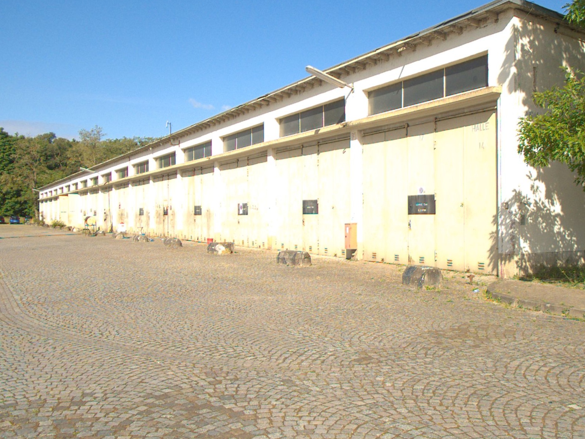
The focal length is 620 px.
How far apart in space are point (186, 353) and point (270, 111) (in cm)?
1737

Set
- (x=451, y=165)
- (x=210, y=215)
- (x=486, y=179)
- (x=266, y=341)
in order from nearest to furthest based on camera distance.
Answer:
(x=266, y=341), (x=486, y=179), (x=451, y=165), (x=210, y=215)

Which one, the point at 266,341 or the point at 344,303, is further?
the point at 344,303

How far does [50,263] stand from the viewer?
21078 mm

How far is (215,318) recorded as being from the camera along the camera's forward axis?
9.45 meters

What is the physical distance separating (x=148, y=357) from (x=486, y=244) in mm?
9077

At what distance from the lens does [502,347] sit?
23.3ft

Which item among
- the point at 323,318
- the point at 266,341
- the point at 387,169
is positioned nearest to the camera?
the point at 266,341

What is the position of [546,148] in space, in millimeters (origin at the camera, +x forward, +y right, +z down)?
(10658, 4452, -1186)

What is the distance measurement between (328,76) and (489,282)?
358 inches

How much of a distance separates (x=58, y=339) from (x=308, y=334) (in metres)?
3.23

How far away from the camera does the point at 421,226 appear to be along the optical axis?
15.9 meters

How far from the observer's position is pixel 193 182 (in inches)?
1285

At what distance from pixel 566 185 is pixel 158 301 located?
9074 millimetres

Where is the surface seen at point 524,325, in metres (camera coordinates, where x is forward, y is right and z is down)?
(8.51, 3.24, 1.40)

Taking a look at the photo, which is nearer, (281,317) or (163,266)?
(281,317)

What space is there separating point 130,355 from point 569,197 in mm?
10509

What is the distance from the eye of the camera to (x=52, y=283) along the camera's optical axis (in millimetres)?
15221

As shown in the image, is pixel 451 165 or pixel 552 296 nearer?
pixel 552 296

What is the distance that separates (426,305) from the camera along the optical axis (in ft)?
33.7

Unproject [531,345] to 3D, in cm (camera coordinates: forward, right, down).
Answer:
(731, 286, 144)

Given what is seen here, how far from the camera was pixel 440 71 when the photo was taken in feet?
50.1

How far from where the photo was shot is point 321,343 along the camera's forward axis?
7696 millimetres
